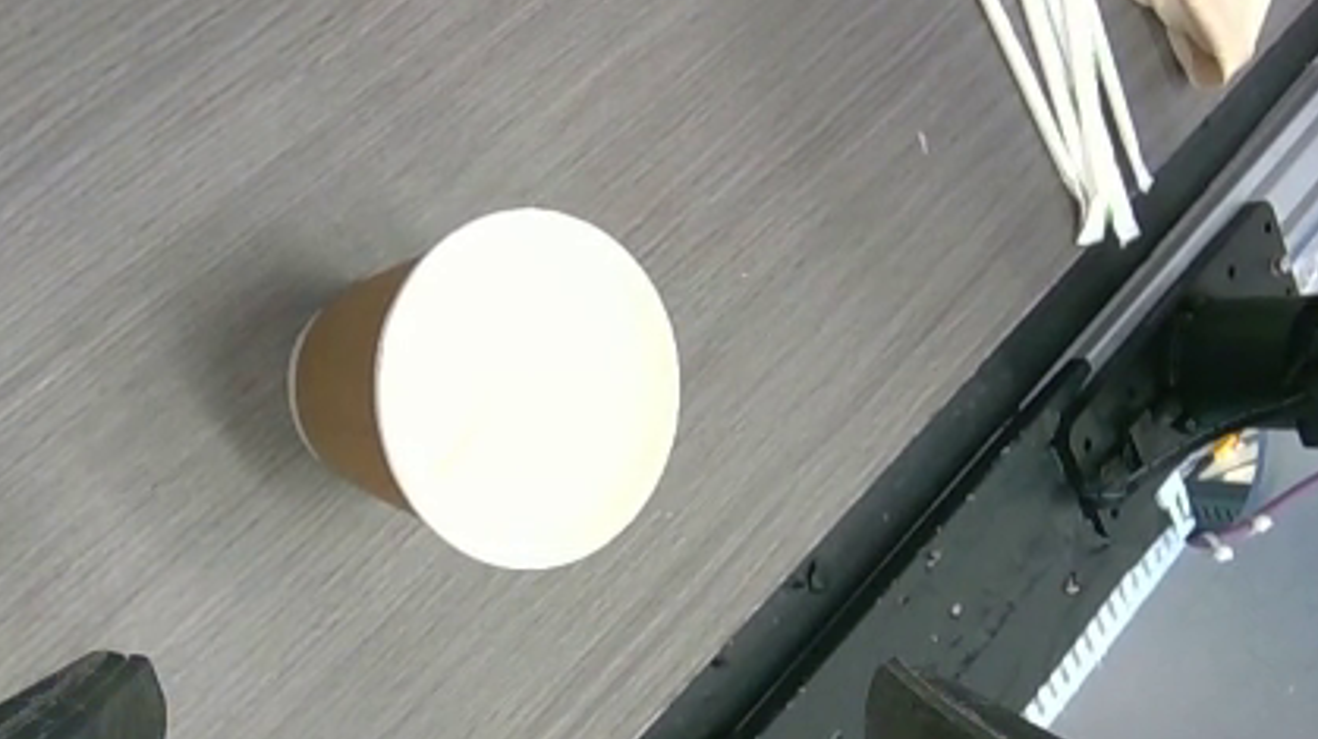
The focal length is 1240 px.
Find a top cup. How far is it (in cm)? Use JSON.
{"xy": [489, 382], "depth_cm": 29.7}
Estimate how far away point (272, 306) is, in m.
0.363
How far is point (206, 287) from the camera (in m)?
0.351
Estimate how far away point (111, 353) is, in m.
0.339
